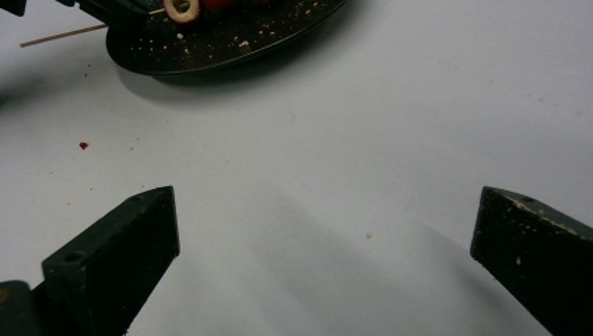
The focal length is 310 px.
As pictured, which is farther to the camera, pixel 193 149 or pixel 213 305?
pixel 193 149

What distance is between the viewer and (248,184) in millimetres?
149

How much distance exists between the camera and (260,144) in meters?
0.162

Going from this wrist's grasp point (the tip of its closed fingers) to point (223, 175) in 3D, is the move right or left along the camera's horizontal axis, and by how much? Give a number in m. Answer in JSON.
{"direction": "left", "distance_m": 0.046}

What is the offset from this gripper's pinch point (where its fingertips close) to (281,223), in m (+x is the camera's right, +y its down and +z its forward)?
(-0.015, 0.017, 0.020)

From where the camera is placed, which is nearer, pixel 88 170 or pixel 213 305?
pixel 213 305

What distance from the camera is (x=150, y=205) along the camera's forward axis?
76 mm

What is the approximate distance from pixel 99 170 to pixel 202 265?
101 mm

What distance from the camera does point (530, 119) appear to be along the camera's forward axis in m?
0.133

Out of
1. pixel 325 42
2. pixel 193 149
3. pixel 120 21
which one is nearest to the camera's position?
pixel 193 149

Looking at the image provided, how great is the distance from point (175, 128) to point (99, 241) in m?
0.138

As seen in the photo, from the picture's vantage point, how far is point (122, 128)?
200 millimetres

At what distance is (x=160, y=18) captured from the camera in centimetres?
25.6

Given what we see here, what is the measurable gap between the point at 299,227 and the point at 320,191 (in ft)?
0.064

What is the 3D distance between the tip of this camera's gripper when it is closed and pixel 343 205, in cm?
2.3

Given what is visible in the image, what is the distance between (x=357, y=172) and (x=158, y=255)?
0.090m

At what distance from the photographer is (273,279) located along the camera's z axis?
119mm

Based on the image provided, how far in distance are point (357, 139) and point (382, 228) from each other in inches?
1.90

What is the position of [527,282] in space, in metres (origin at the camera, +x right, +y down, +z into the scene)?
(0.053, 0.026, 0.069)

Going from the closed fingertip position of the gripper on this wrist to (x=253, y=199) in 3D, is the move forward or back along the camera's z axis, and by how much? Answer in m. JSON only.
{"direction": "forward", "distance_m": 0.031}

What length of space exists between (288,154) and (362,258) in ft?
0.208

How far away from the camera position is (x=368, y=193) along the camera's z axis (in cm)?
13.1

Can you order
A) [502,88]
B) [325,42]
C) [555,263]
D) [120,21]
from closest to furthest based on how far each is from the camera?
[555,263] < [502,88] < [325,42] < [120,21]

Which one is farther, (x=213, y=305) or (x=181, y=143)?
(x=181, y=143)

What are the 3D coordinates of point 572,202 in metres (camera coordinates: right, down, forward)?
(0.100, 0.012, 0.109)

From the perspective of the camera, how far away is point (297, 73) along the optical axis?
0.191m

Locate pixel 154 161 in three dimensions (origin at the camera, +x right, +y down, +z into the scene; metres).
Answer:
(-0.081, -0.003, 0.174)
